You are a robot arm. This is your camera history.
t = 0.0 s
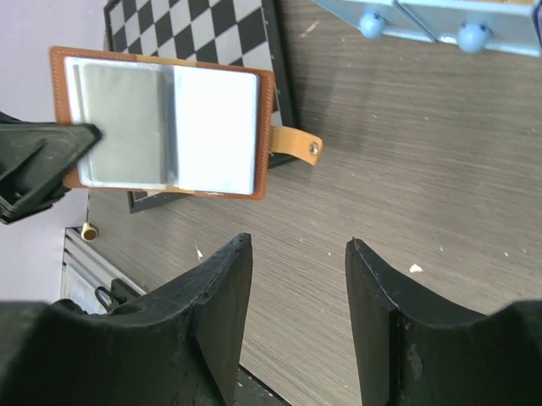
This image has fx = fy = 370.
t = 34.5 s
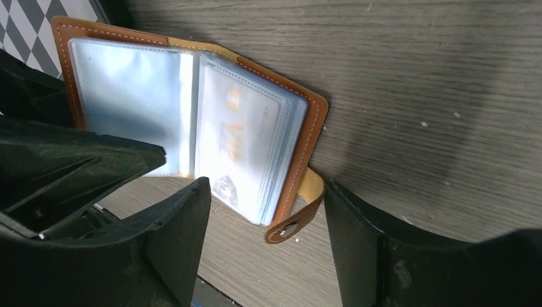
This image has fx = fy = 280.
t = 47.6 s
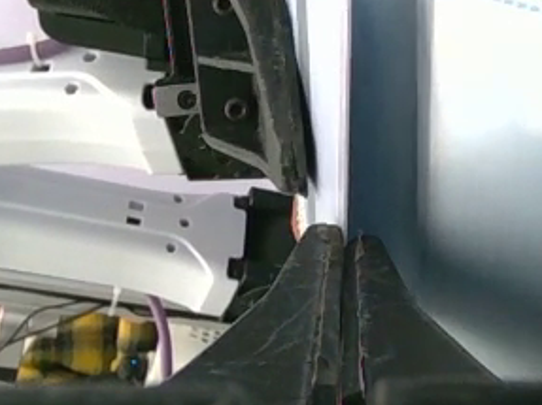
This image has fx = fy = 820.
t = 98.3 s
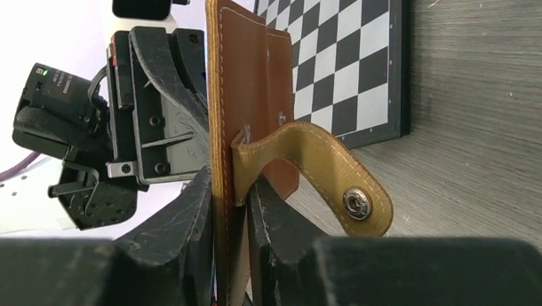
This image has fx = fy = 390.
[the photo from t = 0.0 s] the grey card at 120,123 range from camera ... 28.2 cm.
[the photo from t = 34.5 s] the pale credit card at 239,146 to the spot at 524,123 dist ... 12.6 cm.
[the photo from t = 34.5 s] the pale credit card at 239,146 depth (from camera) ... 16.2 cm.
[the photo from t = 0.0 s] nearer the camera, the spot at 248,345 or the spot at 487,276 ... The spot at 487,276.
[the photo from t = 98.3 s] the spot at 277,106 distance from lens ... 17.6 cm.
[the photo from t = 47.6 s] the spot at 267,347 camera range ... 9.1 cm.
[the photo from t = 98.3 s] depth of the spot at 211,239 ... 11.0 cm.
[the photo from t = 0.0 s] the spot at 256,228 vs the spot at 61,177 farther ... The spot at 256,228.
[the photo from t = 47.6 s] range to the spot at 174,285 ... 49.3 cm.
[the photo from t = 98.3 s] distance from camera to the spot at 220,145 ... 11.4 cm.
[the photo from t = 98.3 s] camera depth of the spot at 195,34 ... 25.5 cm.
